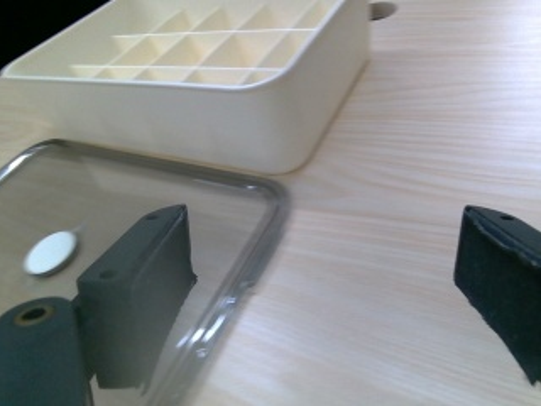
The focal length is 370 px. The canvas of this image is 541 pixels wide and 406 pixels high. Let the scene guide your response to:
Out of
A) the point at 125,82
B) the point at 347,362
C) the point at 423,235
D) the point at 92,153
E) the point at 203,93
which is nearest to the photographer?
the point at 347,362

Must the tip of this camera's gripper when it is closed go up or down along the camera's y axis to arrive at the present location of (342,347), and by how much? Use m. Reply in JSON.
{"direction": "down", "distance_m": 0.059}

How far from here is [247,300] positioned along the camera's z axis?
0.659 feet

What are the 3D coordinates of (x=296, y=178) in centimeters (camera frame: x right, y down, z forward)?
(1.9, -1.7, 25.4)

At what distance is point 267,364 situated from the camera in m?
0.174

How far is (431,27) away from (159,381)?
0.371 meters

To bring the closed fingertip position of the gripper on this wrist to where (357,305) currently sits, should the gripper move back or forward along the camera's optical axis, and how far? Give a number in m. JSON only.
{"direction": "forward", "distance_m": 0.070}

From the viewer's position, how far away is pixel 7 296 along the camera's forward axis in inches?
9.96

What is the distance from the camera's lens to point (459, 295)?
0.170 metres

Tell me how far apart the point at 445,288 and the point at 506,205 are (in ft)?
0.208

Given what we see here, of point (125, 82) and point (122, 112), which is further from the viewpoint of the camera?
point (122, 112)

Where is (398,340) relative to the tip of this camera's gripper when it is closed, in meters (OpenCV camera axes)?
(0.044, 0.055, 0.053)

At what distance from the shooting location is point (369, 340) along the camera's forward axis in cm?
16.8

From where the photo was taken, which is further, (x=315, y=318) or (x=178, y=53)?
(x=178, y=53)

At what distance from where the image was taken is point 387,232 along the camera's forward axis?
0.204 metres

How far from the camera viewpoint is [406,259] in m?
0.190

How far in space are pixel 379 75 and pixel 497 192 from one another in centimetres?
15.7

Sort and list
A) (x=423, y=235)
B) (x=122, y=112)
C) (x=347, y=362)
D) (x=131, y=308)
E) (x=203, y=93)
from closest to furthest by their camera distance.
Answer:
1. (x=131, y=308)
2. (x=347, y=362)
3. (x=423, y=235)
4. (x=203, y=93)
5. (x=122, y=112)

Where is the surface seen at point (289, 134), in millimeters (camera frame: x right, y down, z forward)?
(13, -44, 233)

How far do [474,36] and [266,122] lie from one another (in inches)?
9.01

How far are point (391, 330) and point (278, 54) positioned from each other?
0.231m

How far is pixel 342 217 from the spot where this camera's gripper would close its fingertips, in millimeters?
113

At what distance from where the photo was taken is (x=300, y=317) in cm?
18.6

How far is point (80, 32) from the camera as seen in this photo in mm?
387

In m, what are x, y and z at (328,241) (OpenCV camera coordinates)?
(0.034, 0.022, 0.212)

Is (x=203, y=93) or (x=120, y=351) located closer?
(x=120, y=351)

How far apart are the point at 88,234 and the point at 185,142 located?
9.7cm
